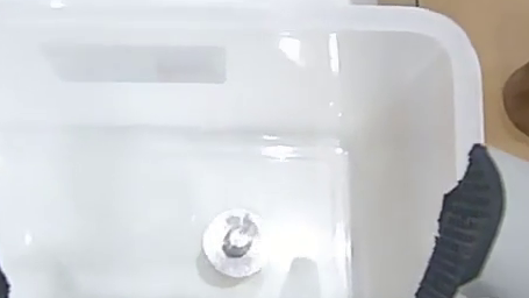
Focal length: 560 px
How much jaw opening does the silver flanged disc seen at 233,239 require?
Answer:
21 millimeters
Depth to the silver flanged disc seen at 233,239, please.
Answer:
194 millimeters
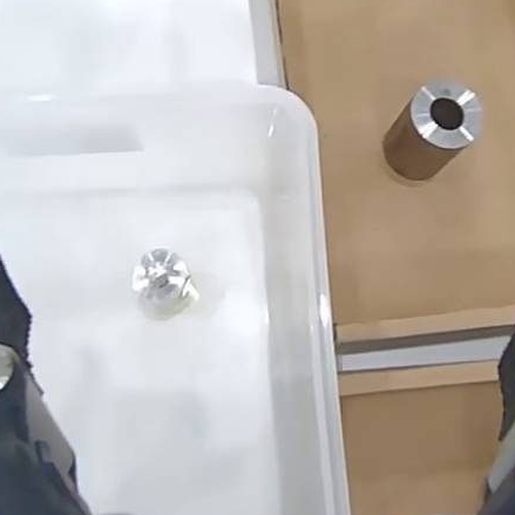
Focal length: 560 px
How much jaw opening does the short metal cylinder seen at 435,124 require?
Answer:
35 millimeters
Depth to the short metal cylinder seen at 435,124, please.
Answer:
295 millimeters
